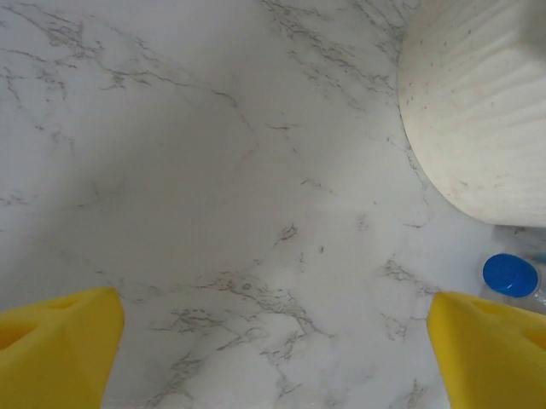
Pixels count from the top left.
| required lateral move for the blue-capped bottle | Right |
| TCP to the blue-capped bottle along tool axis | 12.2 cm |
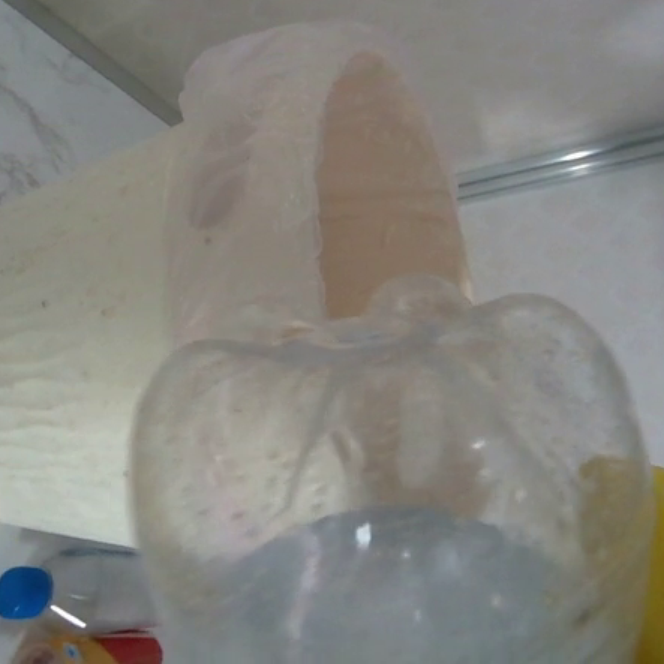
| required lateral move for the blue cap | Left |
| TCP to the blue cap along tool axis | 16.0 cm |
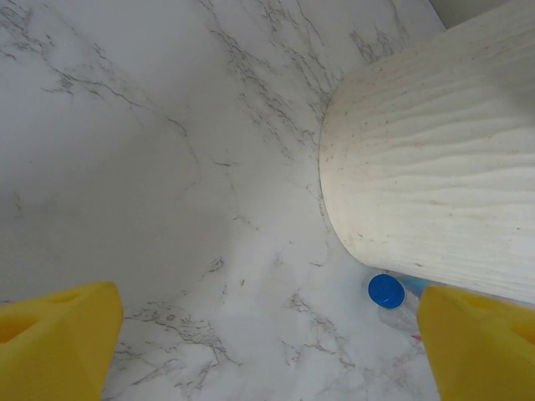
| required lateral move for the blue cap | Right |
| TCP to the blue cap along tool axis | 16.4 cm |
